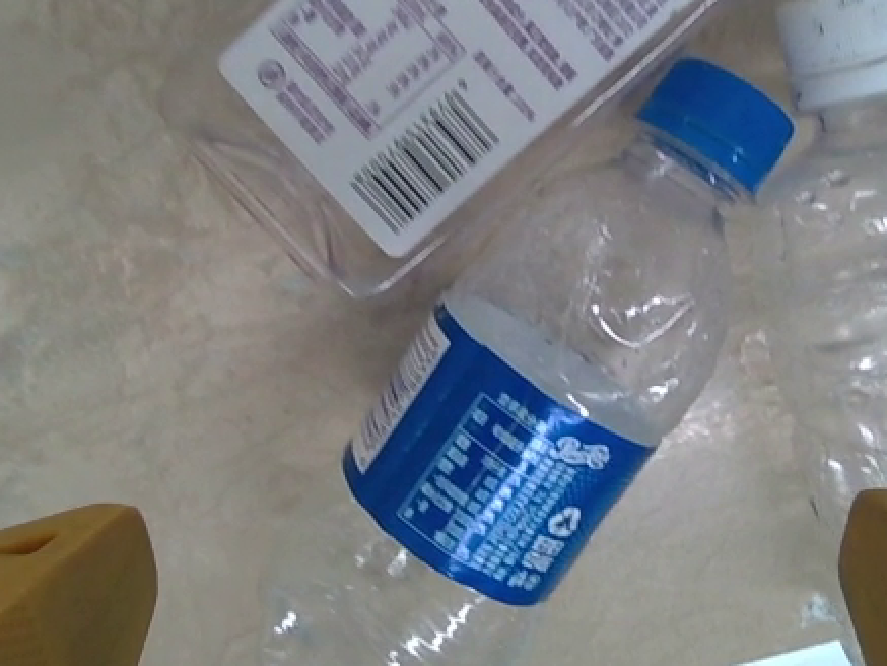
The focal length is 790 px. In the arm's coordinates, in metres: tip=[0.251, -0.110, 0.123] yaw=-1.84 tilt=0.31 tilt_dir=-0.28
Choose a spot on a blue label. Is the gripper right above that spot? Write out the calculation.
Blue label: at (484, 476)
Spot straight below the gripper: (488, 382)
Gap right in the picture ≈ -0.001 m
Gap up in the picture ≈ -0.018 m
Picture right, in the arm's axes = (cos(yaw), sin(yaw)) = (cos(-1.84), sin(-1.84)) = (-0.266, -0.964)
Picture up, in the arm's axes = (-sin(yaw), cos(yaw)) = (0.964, -0.266)
Move = gap right · picture right + gap up · picture up = -0.001 · (-0.266, -0.964) + (-0.018) · (0.964, -0.266) = (-0.017, 0.006) m
New position = tip + move = (0.251, -0.110) + (-0.017, 0.006) = (0.234, -0.104) m
Length of the move = √((-0.017)² + 0.006²) = 0.018 m
Lined up (within 0.02 m)? 0.018 < 0.02, so yes
